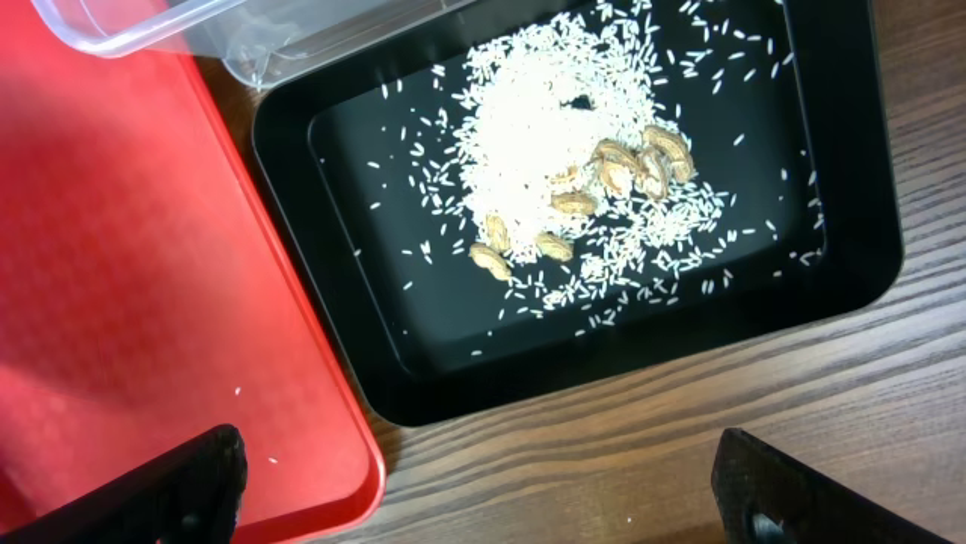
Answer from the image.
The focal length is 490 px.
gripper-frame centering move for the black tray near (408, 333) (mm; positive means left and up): [43, -84]
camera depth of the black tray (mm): 292
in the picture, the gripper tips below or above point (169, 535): above
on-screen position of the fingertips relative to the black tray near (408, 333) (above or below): below
